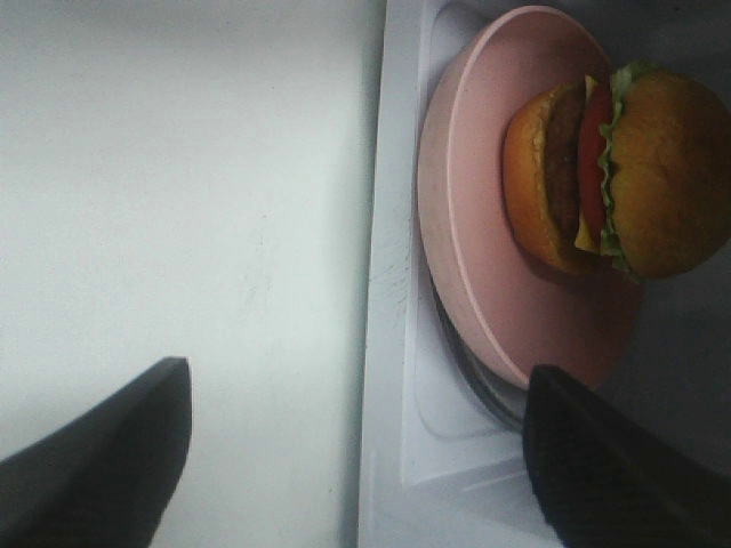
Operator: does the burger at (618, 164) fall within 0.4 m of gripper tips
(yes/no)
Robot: Yes
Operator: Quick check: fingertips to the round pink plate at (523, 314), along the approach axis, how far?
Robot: ~18.2 cm
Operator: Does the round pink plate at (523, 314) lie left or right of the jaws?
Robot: Right
